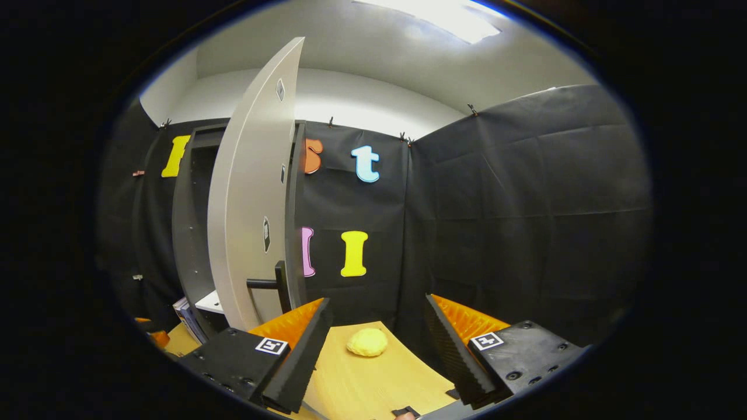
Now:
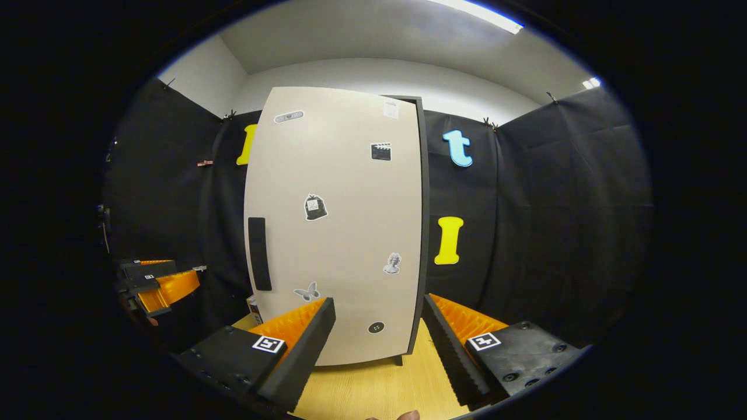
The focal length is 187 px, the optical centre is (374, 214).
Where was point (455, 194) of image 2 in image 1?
[359, 209]
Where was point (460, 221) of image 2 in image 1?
[364, 235]
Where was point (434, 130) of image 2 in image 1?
[343, 146]
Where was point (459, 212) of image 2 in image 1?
[363, 226]
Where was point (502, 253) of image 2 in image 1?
[411, 264]
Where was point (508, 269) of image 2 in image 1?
[419, 280]
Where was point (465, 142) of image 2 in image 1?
[374, 158]
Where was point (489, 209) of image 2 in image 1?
[395, 223]
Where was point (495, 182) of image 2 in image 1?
[402, 196]
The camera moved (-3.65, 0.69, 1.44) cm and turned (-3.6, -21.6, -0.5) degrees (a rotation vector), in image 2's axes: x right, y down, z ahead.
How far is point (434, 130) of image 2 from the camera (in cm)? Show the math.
In image 1: (343, 146)
Lens distortion: too large to triangulate
Estimated depth ~ 25.1 cm
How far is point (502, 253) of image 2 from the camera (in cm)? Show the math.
In image 1: (411, 264)
Lens distortion: too large to triangulate
Estimated depth ~ 23.2 cm
